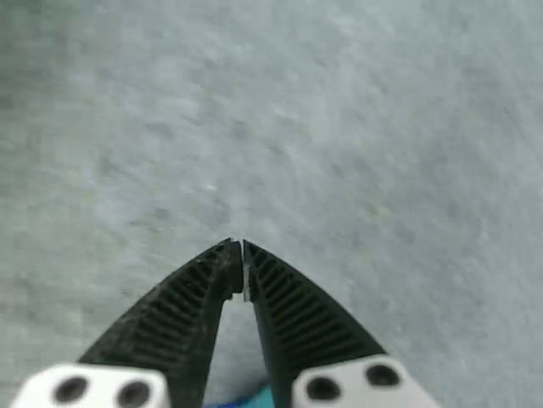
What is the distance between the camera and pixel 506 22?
0.748ft

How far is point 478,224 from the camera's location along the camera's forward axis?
24.9cm

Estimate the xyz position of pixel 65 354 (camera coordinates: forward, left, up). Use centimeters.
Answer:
(21.1, 10.9, -8.4)

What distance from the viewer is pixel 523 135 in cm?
24.4

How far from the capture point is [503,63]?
23.2 centimetres

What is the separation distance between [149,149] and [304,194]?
0.289 ft

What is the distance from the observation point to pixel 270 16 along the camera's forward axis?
20.2 centimetres

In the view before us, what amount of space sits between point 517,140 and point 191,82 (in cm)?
20.3

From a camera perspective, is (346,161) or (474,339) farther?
(474,339)

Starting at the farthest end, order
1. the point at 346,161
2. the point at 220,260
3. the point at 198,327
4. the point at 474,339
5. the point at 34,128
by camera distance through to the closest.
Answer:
the point at 474,339 → the point at 346,161 → the point at 34,128 → the point at 220,260 → the point at 198,327

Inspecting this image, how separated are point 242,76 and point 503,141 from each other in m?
0.168

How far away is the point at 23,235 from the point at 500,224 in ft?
0.923

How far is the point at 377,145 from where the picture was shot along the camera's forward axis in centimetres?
22.5

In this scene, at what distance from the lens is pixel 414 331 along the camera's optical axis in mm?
252

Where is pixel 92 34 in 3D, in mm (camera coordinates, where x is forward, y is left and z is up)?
(188, 85, 80)

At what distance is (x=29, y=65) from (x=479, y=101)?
0.811ft

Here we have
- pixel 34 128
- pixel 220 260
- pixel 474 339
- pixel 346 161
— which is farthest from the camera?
pixel 474 339

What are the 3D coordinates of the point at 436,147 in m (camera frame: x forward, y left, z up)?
(0.233, -0.103, 0.031)

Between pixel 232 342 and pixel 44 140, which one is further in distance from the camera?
pixel 232 342

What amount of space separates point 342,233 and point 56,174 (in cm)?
15.8

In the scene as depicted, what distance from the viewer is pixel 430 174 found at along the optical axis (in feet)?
0.774

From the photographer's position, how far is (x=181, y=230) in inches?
8.28

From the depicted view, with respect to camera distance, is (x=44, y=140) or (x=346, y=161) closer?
(x=44, y=140)
